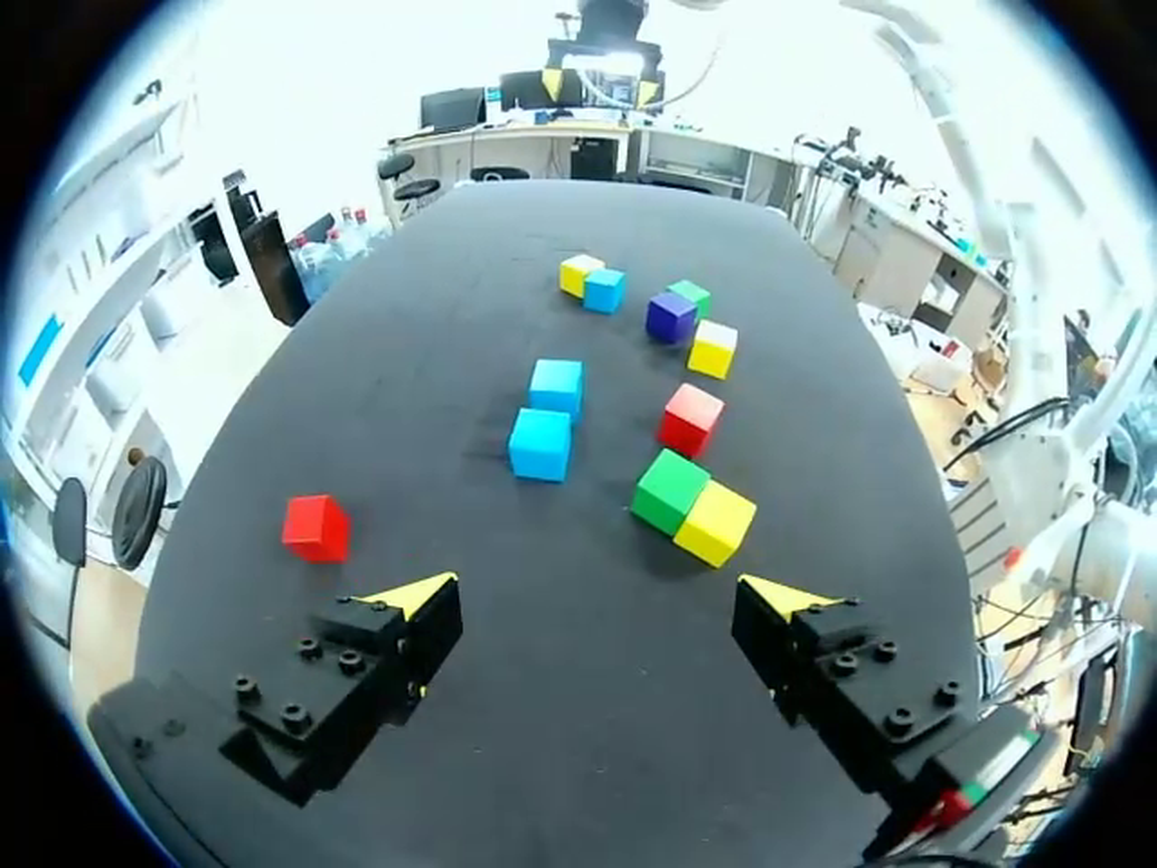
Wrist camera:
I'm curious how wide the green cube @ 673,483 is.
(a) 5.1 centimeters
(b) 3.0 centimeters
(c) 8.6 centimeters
b

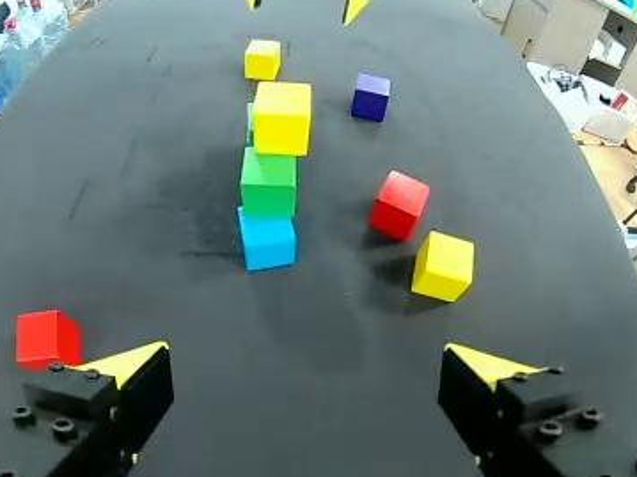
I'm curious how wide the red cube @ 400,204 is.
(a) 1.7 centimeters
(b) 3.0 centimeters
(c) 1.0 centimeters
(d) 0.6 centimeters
b

